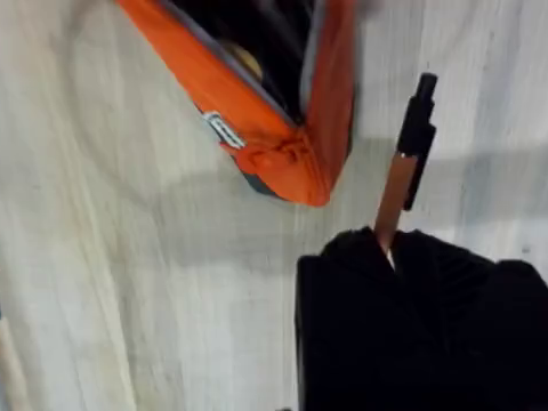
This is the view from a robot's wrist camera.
For this photo, is the surface at <180, 78> or the surface at <482, 185> closer to the camera?
The surface at <180, 78>.
Please report the distance between the lens and the surface at <236, 336>.
Roughly 36.2 cm.
Which is closer: the surface at <39, 322>, the surface at <85, 48>?
The surface at <85, 48>.
The surface at <236, 336> from the surface at <87, 47>, distance?
Roughly 24.9 cm.
The surface at <87, 47> — depth?
Roughly 27.1 cm.
Give an estimate of the distance between the surface at <482, 185> and the surface at <508, 85>.
Roughly 7.4 cm.
For this image, determine the depth of the surface at <508, 85>.
Roughly 28.4 cm.
